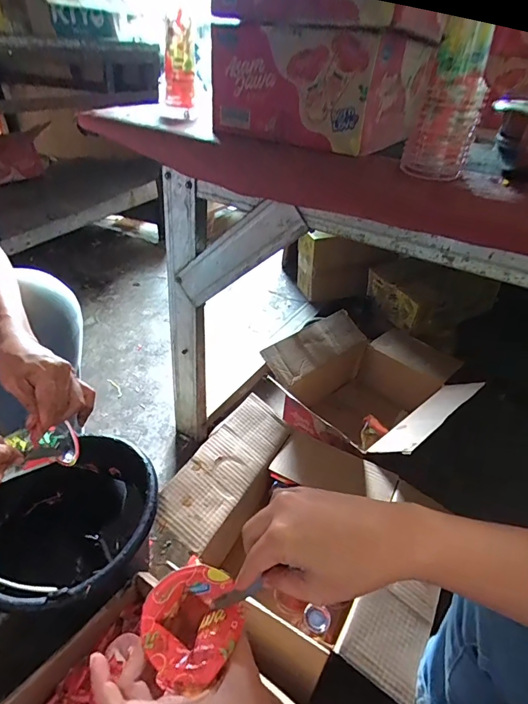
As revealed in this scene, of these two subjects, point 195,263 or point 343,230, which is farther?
point 195,263

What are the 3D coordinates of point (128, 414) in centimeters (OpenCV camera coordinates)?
(-35.7, 16.4, 106.9)

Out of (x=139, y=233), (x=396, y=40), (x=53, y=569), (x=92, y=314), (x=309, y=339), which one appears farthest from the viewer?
(x=139, y=233)

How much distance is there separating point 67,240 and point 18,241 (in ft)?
1.83

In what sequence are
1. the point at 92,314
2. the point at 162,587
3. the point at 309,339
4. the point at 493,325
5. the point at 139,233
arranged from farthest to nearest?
the point at 139,233
the point at 92,314
the point at 493,325
the point at 309,339
the point at 162,587

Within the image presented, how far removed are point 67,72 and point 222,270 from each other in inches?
64.57

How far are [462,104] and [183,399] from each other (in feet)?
2.45

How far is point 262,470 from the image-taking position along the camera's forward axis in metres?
0.79

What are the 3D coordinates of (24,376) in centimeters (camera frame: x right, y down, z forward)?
(-26.9, 2.8, 45.6)

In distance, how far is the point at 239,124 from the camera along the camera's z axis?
59.2 cm

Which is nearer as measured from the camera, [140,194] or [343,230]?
[343,230]

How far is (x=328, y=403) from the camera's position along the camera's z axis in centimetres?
111.3

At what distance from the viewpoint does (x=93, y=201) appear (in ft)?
5.64

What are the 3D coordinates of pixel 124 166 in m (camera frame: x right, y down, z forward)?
(-0.552, -0.731, 1.607)

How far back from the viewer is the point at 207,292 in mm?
749

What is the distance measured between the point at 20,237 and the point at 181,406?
0.87 metres

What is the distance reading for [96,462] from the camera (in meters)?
0.73

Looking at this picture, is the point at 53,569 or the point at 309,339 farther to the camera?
the point at 309,339

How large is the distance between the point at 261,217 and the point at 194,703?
0.55 m

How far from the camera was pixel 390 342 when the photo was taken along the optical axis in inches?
44.63

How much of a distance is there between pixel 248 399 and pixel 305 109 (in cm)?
54.2

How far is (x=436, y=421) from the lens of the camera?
0.84 meters

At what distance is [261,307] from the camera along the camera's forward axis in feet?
5.08
